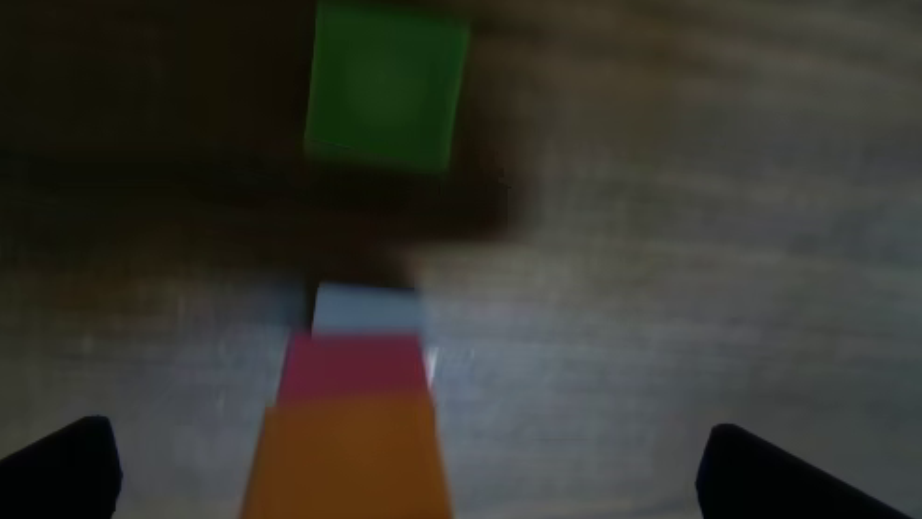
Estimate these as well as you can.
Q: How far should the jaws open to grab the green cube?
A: About 25 millimetres.
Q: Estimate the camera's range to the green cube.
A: The green cube sits about 101 millimetres away.
